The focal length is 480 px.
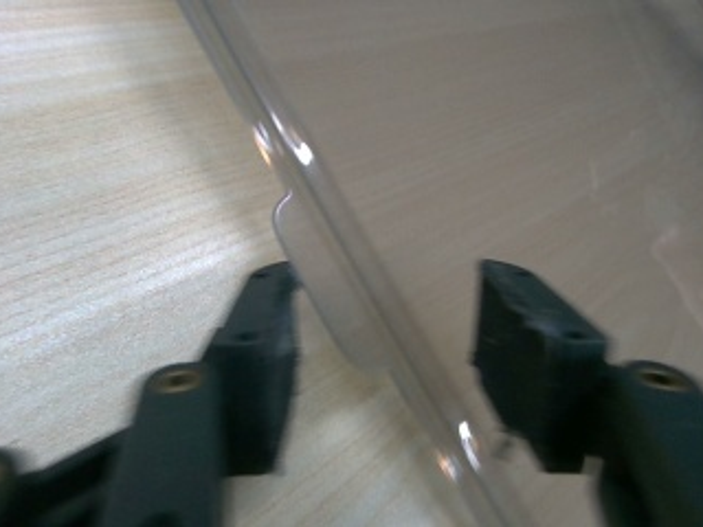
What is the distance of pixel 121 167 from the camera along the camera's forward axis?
11.3cm

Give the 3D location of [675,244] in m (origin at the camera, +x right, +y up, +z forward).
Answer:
(0.137, 0.008, 0.201)

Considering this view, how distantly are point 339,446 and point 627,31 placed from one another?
28.5 cm

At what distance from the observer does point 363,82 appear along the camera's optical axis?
0.519ft

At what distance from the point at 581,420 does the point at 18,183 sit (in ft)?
0.384

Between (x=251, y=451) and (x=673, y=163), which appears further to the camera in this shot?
(x=673, y=163)

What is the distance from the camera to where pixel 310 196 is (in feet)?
0.381

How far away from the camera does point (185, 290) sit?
0.107 metres

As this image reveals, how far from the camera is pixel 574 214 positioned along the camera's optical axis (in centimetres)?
17.9

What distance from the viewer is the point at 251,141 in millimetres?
124

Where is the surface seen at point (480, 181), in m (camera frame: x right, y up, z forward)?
(0.044, 0.028, 0.163)

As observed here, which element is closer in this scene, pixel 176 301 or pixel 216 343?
pixel 216 343

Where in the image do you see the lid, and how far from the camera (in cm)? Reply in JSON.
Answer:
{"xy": [543, 141], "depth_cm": 18.9}

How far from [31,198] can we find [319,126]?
7.7 centimetres

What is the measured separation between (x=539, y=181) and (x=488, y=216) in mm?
36

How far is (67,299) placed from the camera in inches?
3.80

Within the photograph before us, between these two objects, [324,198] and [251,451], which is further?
[324,198]

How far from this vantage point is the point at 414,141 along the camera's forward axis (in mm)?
157
